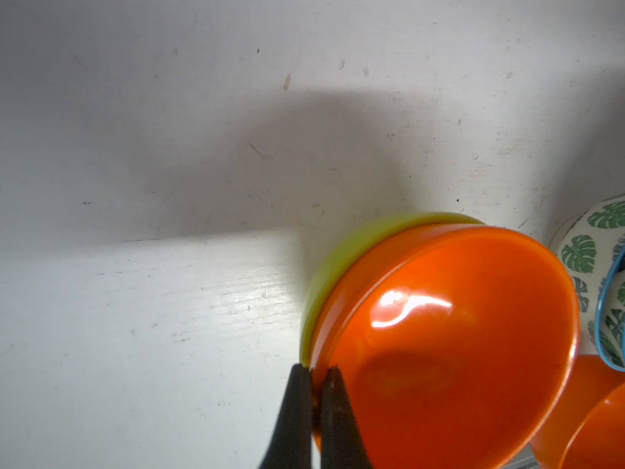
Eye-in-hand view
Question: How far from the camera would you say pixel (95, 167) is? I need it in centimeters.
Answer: about 12.3 centimetres

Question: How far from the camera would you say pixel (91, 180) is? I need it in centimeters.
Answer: about 12.4 centimetres

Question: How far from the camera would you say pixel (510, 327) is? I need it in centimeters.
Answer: about 11.9 centimetres

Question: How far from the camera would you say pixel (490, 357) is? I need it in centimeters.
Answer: about 12.5 centimetres

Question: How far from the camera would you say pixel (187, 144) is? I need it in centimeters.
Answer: about 12.8 centimetres

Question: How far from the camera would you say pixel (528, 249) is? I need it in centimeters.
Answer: about 9.5 centimetres

